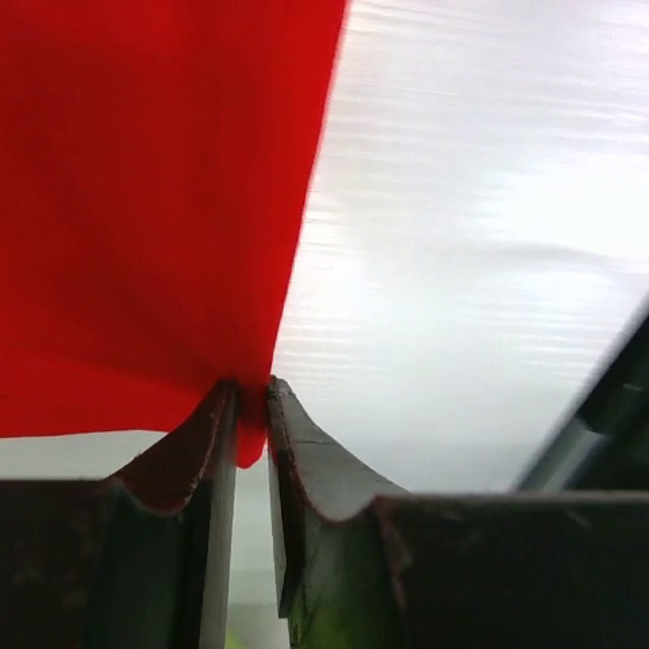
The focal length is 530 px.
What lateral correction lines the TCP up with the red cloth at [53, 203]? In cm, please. left by 5.1 cm
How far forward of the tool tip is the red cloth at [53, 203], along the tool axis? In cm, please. 2.8 cm
